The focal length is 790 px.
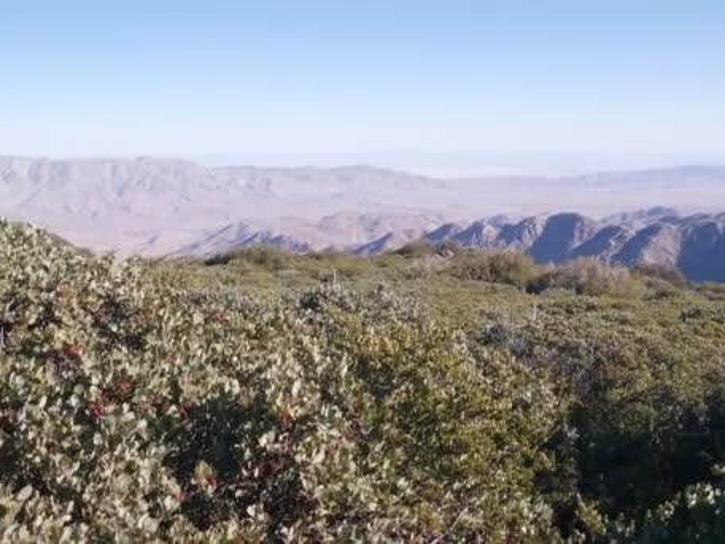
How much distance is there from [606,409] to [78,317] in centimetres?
1086

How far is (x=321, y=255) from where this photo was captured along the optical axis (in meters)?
67.9

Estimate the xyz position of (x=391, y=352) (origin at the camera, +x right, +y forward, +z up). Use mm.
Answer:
(426, 11434, -1163)

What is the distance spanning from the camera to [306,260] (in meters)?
64.4

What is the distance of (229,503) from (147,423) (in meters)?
1.00

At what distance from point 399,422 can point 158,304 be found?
3.57 metres

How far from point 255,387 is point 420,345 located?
4913 mm

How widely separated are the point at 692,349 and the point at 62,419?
18722 mm

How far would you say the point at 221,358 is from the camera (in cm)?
887

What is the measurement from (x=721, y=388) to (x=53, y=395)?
13.3 m

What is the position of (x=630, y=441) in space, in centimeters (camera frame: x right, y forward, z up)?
(516, 1519, -326)

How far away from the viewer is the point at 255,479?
22.4 ft

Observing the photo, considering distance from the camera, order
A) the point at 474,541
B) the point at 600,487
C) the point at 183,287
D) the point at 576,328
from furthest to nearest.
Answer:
the point at 576,328 → the point at 183,287 → the point at 600,487 → the point at 474,541

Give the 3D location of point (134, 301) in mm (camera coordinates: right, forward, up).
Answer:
(-2947, 10235, -381)

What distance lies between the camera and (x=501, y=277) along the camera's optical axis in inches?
2087

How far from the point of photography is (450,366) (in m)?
11.8

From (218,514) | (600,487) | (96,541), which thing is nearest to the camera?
(96,541)

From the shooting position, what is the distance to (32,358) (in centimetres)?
756

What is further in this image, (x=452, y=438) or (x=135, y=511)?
(x=452, y=438)

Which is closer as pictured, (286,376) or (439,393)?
(286,376)

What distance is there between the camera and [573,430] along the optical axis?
573 inches

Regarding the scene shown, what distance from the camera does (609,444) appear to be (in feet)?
49.7

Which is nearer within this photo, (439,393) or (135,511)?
(135,511)
